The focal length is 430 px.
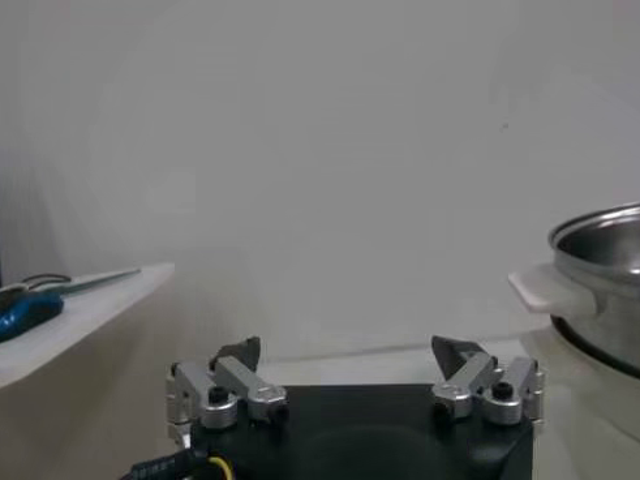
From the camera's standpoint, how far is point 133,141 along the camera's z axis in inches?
28.34

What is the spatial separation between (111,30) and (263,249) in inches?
16.90

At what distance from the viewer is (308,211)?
69.5 centimetres

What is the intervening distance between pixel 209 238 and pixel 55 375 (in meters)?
0.440

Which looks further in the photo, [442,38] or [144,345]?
[144,345]

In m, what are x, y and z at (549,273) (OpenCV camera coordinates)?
(0.196, 0.028, 0.364)

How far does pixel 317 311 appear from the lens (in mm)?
726

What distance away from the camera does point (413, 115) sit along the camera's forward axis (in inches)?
25.32

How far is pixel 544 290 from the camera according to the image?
34.3cm

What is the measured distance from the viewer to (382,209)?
0.676m

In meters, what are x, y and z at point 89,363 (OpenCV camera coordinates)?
(-0.443, 0.236, 0.817)

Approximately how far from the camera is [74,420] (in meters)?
0.848

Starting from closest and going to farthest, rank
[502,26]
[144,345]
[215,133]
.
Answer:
[502,26], [215,133], [144,345]

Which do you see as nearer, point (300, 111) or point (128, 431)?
point (300, 111)

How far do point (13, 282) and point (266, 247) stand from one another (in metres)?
0.498

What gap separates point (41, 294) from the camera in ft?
1.543

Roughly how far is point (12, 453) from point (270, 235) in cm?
74.8

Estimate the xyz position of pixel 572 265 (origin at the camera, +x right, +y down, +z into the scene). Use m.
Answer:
(0.195, 0.020, 0.328)

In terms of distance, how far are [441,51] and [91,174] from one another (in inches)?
23.75

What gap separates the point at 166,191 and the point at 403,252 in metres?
0.407

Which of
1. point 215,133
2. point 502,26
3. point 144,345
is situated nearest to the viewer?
point 502,26

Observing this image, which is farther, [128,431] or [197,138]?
[128,431]

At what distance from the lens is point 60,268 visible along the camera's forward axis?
78.5 centimetres
